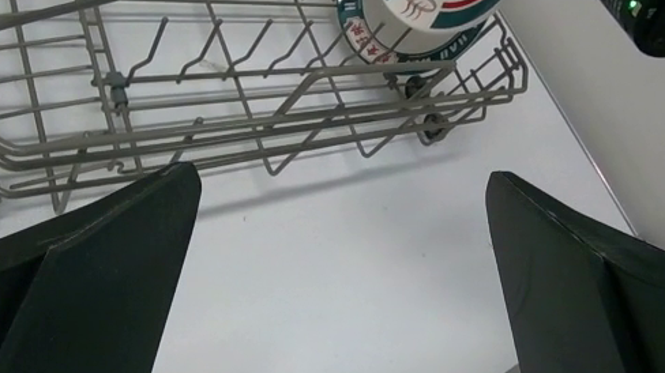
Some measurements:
The dish rack at column 126, row 25 would end up on which side, right or left, if the picture were turned through 360°?
A. right
B. left

B.

After mirroring the image left-to-right, is the dish rack at column 126, row 25 on the right or left side?
A. right
B. left

A.

